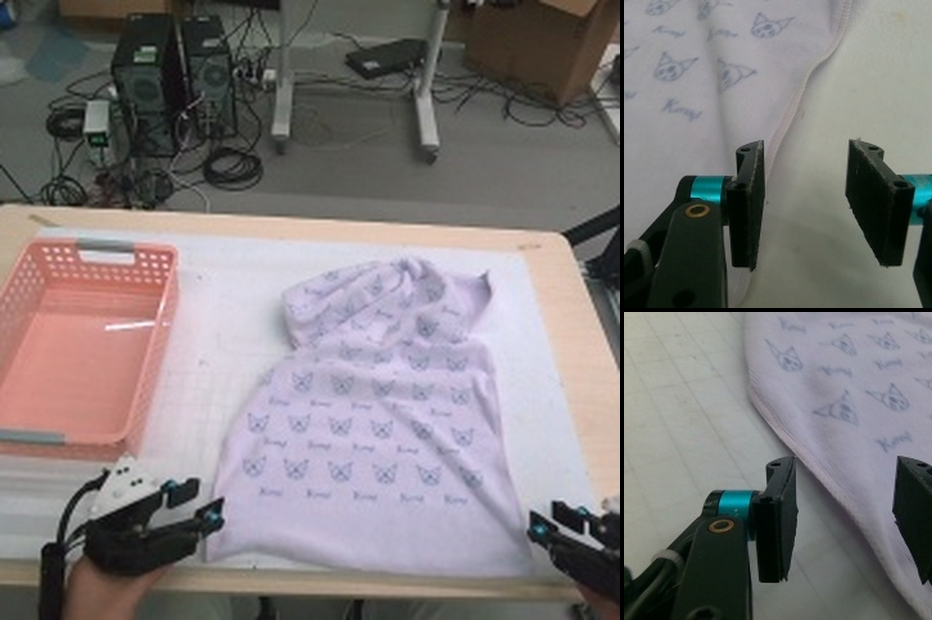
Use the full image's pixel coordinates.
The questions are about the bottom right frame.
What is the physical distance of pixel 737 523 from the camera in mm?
71

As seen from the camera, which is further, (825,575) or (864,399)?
(864,399)

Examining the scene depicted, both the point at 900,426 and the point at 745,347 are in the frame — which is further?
the point at 745,347

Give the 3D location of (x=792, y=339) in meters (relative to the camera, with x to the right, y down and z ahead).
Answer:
(0.011, -0.093, 0.206)

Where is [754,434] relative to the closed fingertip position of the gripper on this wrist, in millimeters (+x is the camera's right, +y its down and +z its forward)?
(-38, -24, 39)

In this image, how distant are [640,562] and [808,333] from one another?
0.192 metres

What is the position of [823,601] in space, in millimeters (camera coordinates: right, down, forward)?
(17, 51, 104)

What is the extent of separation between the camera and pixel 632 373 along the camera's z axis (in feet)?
0.538

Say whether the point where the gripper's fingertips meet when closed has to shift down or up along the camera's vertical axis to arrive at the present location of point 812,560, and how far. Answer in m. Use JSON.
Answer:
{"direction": "down", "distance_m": 0.031}

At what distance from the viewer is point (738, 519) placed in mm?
73

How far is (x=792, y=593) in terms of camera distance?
10.5 cm

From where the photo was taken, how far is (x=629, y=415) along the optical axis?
146 millimetres

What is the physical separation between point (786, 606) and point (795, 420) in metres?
0.096

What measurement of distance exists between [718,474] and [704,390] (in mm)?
58

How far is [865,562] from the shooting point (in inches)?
4.50

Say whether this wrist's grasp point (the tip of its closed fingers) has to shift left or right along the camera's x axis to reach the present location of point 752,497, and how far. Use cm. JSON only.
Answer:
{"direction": "left", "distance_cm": 3.3}

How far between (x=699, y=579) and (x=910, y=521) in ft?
0.213

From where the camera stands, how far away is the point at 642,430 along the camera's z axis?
0.141m

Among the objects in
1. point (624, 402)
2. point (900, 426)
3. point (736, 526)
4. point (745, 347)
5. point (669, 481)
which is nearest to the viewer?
point (736, 526)

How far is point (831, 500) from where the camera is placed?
125mm

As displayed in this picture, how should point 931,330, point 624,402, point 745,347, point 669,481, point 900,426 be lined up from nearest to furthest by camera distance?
point 669,481
point 624,402
point 900,426
point 745,347
point 931,330

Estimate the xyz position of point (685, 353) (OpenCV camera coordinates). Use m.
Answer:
(-0.056, -0.069, 0.181)

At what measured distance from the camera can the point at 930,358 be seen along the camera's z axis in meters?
0.236

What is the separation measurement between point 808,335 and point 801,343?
1.5 cm

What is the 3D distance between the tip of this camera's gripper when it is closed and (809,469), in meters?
0.024

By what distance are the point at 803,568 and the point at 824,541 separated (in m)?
0.015
